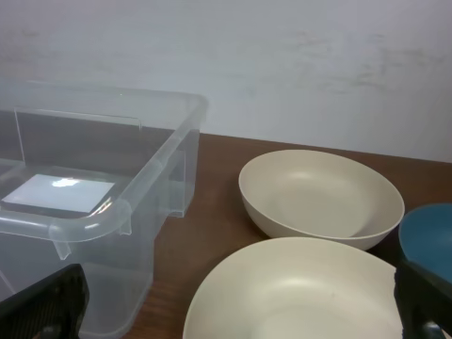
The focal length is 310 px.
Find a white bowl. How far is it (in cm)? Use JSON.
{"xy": [316, 196], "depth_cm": 44.8}
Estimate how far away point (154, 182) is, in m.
0.228
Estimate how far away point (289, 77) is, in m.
0.564
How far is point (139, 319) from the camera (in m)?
0.266
